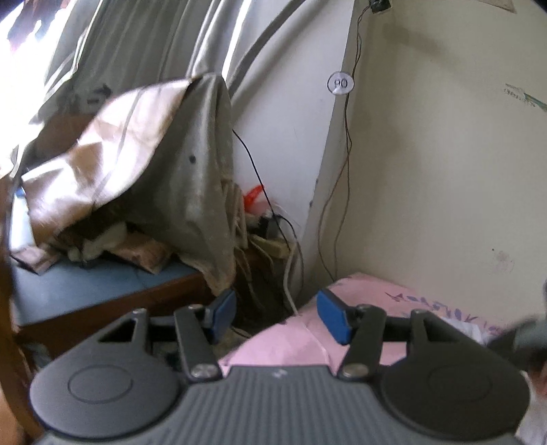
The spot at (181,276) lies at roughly 47 cm from the camera.
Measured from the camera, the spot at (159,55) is 128 cm away.
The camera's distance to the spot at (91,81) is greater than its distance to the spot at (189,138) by 56 cm.
